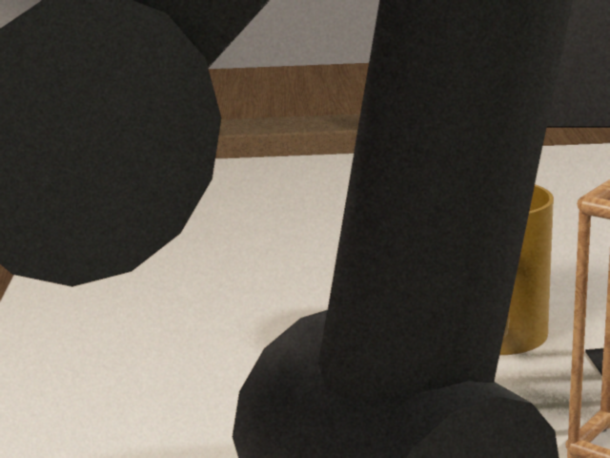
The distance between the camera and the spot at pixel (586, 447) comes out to 30.6 inches.
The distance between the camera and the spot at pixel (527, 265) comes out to 35.7 inches.
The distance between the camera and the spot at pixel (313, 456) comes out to 17.2 inches.
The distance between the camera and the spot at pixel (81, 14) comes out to 13.3 inches.
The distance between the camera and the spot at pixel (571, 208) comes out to 48.0 inches.
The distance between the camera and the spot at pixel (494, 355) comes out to 17.3 inches.
